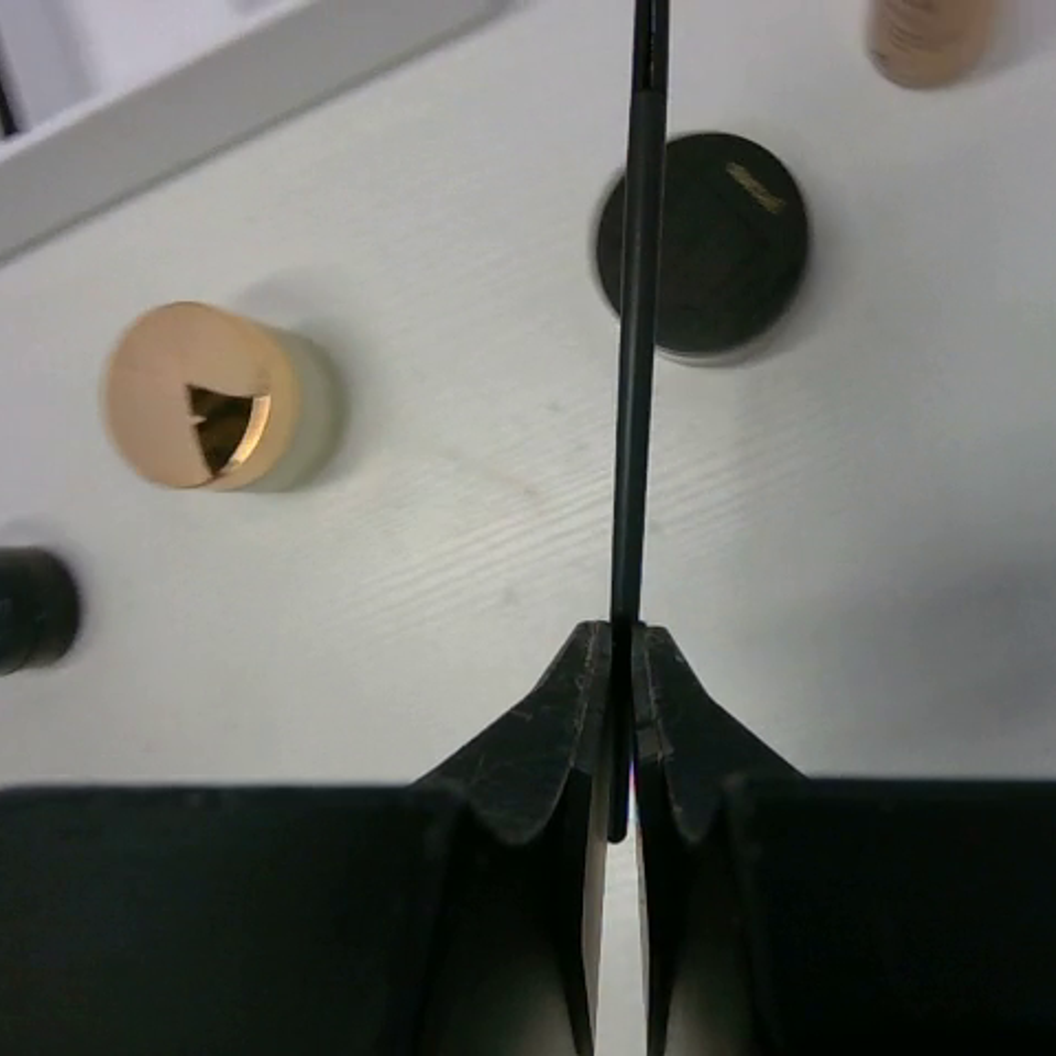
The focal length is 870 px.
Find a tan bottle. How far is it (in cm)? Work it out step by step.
Pixel: (925, 42)
Endpoints: (870, 44), (986, 44)
Span in pixels = 986 - 870 = 116 px
True span: about 3.1 cm
Depth = focal length * true span / span in pixels = 870 * 3.1 / 116 = 23.2 cm
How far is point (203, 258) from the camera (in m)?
0.30
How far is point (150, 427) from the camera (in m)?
0.26
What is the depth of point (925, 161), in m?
0.25
